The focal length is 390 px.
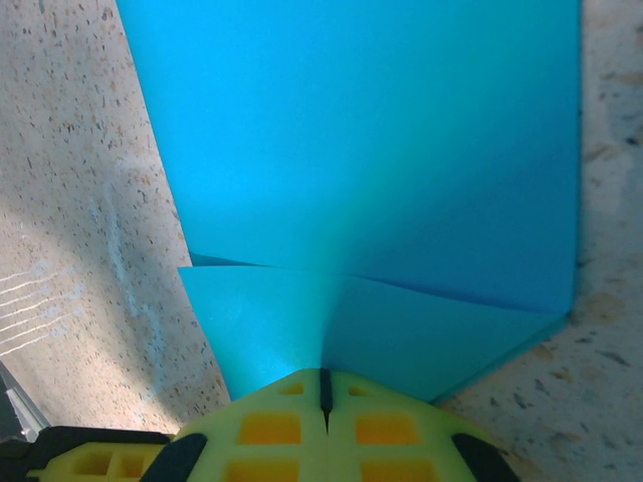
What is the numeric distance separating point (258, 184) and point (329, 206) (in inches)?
0.79

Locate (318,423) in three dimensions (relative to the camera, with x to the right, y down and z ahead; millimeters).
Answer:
(-1, 30, 65)

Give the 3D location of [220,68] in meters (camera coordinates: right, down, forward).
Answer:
(-0.022, -0.038, 0.085)

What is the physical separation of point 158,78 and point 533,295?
0.098 meters

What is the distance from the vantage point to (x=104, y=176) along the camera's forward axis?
13.9cm

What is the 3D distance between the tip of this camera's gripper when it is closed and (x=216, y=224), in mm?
51

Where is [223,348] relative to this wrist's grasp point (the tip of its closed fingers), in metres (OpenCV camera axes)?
(-0.032, -0.002, 0.028)

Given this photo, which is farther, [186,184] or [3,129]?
[3,129]

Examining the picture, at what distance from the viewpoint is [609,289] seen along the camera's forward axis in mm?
52

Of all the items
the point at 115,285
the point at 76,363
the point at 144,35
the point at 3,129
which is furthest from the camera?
the point at 76,363

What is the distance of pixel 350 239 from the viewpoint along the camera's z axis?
3.03 inches

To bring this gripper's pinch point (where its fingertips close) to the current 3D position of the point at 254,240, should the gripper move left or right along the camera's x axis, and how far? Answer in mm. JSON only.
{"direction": "left", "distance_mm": 18}

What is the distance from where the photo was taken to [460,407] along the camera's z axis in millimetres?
73

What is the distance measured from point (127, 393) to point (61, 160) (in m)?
0.122

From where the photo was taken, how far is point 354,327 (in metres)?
0.083

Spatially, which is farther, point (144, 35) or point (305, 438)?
point (144, 35)

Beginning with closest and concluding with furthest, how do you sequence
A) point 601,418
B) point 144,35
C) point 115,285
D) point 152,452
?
point 601,418, point 144,35, point 152,452, point 115,285

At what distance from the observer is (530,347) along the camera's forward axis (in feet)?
0.200

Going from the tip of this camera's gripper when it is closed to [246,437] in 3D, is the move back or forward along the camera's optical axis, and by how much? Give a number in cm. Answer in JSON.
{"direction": "back", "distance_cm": 2.6}

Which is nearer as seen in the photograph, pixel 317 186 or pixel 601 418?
pixel 601 418

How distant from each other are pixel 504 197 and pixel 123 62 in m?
0.106

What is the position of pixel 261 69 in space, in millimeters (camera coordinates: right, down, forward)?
(-12, -35, 77)

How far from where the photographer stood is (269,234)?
0.091 meters

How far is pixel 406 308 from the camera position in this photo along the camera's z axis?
73mm

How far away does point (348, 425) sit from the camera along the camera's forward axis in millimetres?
65

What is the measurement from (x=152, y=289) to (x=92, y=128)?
0.059 m

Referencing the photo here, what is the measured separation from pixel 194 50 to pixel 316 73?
0.118 feet
